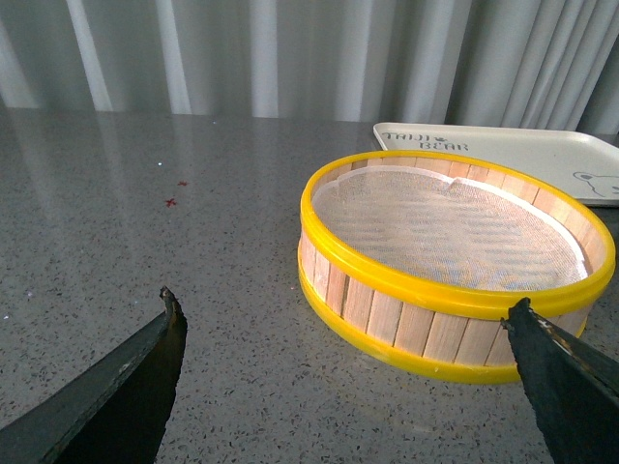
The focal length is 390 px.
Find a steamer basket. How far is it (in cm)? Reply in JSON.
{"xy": [428, 328], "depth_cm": 21.5}
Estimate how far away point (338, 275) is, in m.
0.237
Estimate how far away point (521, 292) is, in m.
0.202
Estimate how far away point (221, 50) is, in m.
0.656
